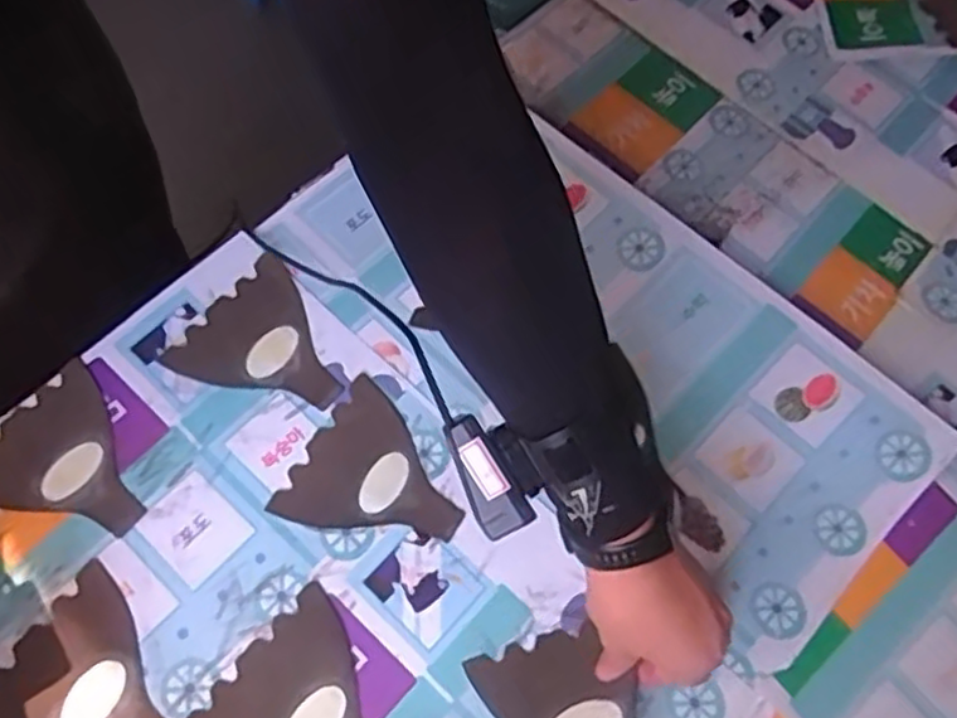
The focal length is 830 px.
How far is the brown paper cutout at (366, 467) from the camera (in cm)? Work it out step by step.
Opposite edges: (312, 436), (455, 533)
Real size ≈ 12.6 cm
Size in the image = √((455 - 312)² + (533 - 436)²) = 173 px
Distance from the camera = focal length × real size / size in the image = 830 × 12.6 / 173 = 60.5 cm
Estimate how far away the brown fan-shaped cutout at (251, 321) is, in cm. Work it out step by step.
Opposite edges: (172, 371), (282, 262)
Real size ≈ 12.0 cm
Size in the image = √((282 - 172)² + (371 - 262)²) = 155 px
Distance from the camera = focal length × real size / size in the image = 830 × 12.0 / 155 = 64.3 cm
